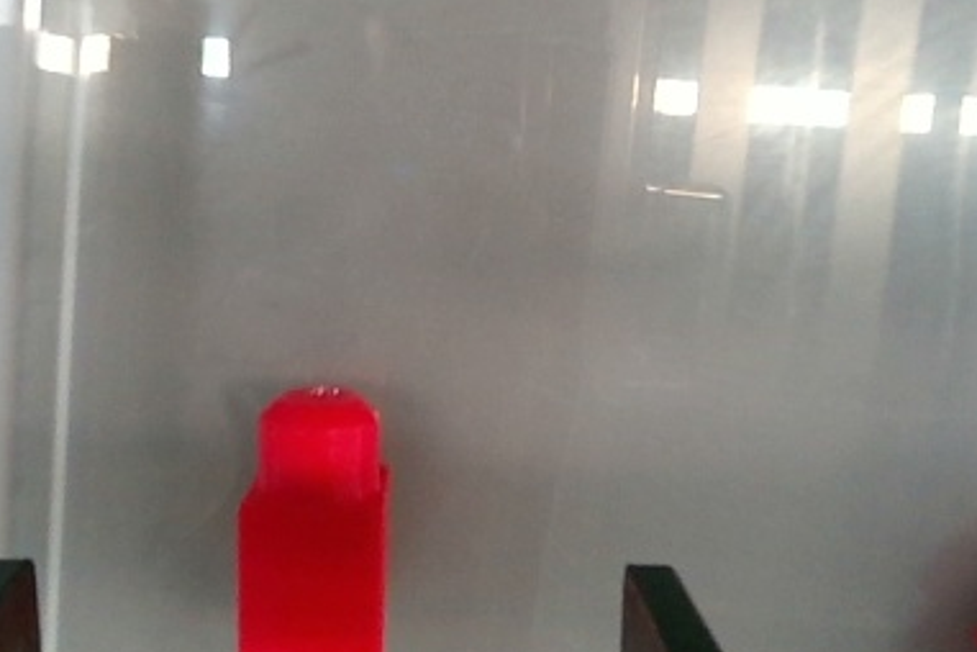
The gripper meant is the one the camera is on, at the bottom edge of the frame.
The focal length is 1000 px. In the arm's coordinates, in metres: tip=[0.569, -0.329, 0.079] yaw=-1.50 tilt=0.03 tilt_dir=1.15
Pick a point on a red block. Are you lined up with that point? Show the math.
Red block: pixel (314, 517)
Where the gripper would land: (347, 536)
Gap right in the picture ~ -0.008 m
Gap up in the picture ~ 0.004 m
Picture right, in the arm's axes = (cos(yaw), sin(yaw)) = (cos(-1.50), sin(-1.50)) = (0.071, -0.997)
Picture up, in the arm's axes = (-sin(yaw), cos(yaw)) = (0.997, 0.071)
Move = gap right * picture right + gap up * picture up = -0.008 * (0.071, -0.997) + 0.004 * (0.997, 0.071) = (0.003, 0.008) m
Goal = tip + move = (0.569, -0.329) + (0.003, 0.008) = (0.572, -0.321) m
Distance to move = sqrt(0.003**2 + 0.008**2) = 0.009 m
Lined up (within 0.02 m)? 0.009 < 0.02, so yes
